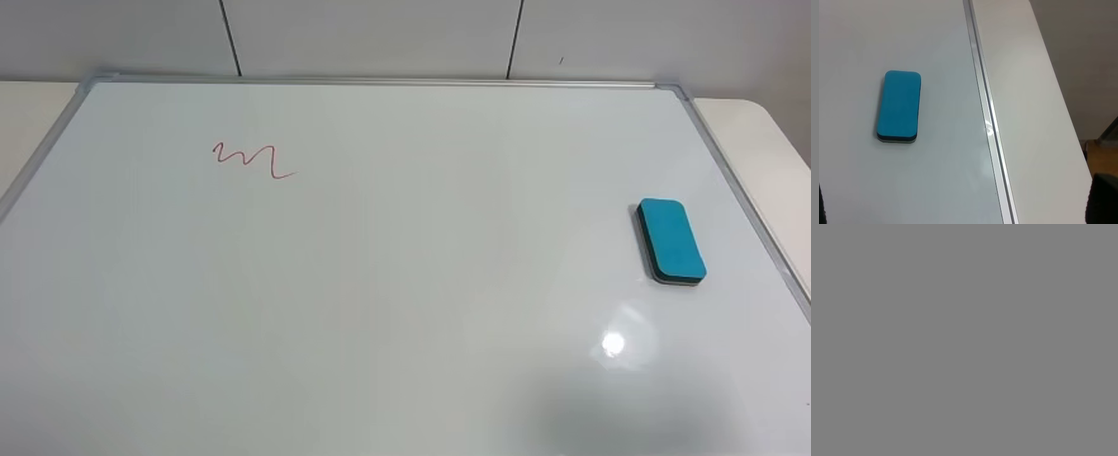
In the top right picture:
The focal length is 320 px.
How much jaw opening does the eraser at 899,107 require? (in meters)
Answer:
Best guess: 0.054 m.
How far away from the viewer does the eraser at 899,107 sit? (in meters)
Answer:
0.440 m or so.
